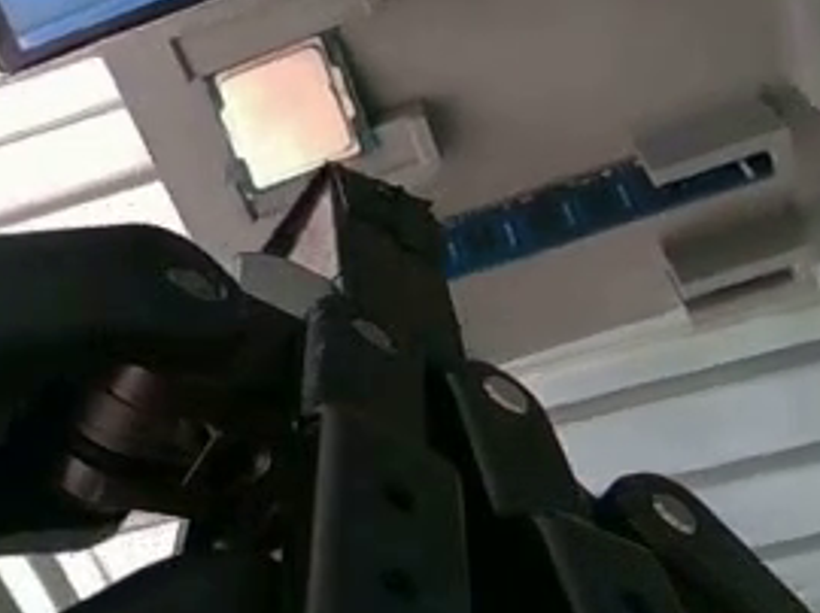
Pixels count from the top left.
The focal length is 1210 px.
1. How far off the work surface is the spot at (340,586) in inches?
10.1
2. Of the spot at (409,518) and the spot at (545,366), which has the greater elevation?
spot at (409,518)
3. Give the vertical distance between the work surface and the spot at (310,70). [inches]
0.7
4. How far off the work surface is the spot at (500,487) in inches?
9.1
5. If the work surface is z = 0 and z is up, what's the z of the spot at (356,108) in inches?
0.6
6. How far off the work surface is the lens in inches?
12.4
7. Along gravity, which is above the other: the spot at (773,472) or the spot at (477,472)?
spot at (477,472)
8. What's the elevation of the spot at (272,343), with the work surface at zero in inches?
8.5
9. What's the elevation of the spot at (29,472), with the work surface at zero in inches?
9.1
